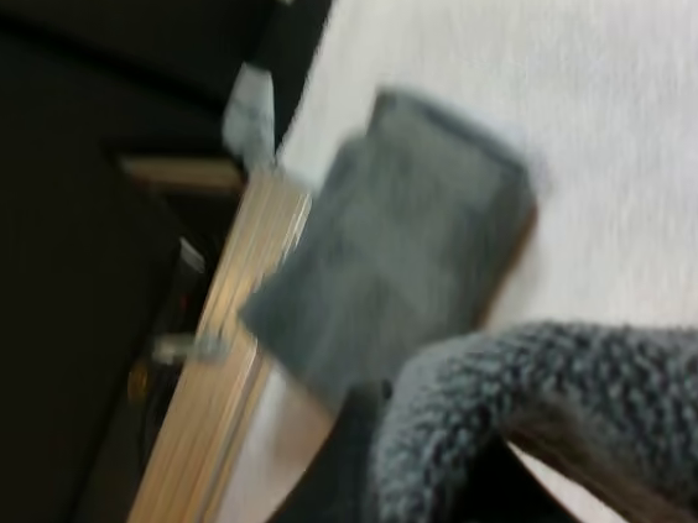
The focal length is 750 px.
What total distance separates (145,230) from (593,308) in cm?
81.8

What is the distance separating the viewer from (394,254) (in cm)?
35.7

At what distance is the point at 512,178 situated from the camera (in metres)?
0.314

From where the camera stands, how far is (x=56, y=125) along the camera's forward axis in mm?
899

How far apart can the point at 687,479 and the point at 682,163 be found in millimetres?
229

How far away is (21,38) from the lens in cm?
83.7

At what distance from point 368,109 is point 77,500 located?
0.917m

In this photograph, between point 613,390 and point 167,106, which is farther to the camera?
point 167,106

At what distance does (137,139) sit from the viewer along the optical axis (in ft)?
3.115

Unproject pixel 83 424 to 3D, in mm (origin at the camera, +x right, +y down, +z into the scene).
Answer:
(-377, 233, 1093)

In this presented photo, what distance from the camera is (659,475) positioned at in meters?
0.093

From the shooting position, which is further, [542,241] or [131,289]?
[131,289]

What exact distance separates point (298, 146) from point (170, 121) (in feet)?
1.771

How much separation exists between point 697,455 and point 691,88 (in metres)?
0.244

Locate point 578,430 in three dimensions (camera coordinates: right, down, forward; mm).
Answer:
(29, 21, 95)

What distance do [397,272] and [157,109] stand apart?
2.312 feet

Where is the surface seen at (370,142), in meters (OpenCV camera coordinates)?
(0.012, -0.064, 0.404)

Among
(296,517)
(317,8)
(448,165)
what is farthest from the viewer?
(317,8)

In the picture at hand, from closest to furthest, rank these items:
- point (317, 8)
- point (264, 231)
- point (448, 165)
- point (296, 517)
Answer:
1. point (296, 517)
2. point (448, 165)
3. point (264, 231)
4. point (317, 8)

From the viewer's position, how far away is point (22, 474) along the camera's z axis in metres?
1.061

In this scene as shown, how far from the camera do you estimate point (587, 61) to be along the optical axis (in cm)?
33.7

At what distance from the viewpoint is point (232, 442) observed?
0.485m

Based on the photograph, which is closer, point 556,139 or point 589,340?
point 589,340
